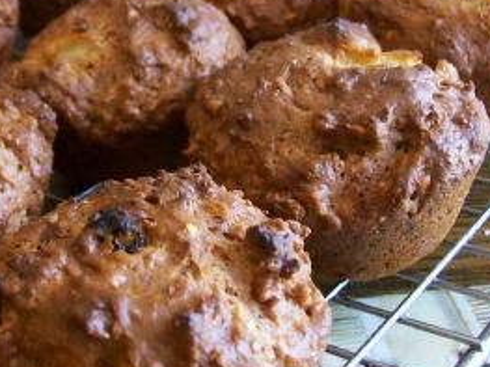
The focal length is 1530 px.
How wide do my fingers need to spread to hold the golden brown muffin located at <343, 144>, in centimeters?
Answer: 6.7 centimeters
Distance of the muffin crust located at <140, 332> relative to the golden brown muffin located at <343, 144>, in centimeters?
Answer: 8.7 centimeters
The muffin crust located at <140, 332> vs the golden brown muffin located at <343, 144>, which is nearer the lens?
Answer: The muffin crust
